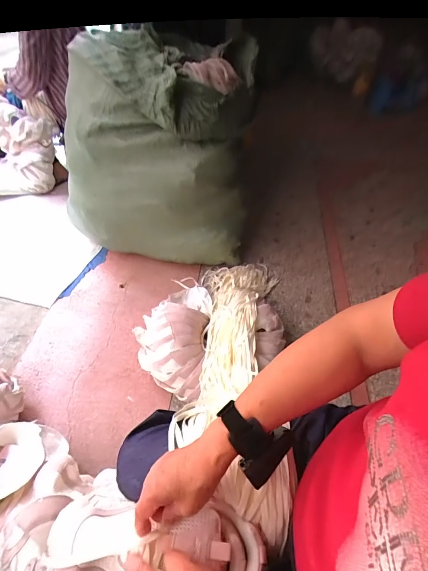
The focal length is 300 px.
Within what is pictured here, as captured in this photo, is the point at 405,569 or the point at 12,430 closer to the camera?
the point at 405,569

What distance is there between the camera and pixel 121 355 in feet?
3.22

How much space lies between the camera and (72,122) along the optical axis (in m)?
0.95

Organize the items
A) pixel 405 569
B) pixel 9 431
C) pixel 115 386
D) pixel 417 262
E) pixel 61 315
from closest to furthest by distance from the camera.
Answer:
pixel 405 569 < pixel 9 431 < pixel 115 386 < pixel 61 315 < pixel 417 262

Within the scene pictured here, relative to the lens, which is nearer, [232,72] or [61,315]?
[232,72]

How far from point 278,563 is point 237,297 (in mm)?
688

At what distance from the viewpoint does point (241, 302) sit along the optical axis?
0.96 meters

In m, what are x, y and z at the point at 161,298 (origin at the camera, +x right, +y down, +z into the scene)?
(-0.198, 0.048, 1.141)

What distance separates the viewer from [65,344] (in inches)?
39.90

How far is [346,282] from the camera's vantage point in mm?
1253

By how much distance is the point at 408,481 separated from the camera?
15.2 cm

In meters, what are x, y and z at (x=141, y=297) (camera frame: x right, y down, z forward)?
(-0.275, 0.047, 1.146)

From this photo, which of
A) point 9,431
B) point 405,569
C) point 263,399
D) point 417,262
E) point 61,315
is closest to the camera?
point 405,569

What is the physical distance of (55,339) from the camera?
1022mm

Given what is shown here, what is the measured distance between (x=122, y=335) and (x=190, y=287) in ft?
1.01

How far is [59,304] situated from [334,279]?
107.5 cm

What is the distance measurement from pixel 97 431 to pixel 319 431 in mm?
652

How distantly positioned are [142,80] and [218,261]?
0.65 meters

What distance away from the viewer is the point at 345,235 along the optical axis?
1.42 metres

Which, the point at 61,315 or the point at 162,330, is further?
the point at 61,315

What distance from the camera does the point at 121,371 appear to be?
0.94 m

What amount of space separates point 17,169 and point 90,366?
103.5 centimetres

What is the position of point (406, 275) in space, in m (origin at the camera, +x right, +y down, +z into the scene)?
(0.866, -0.044, 1.363)
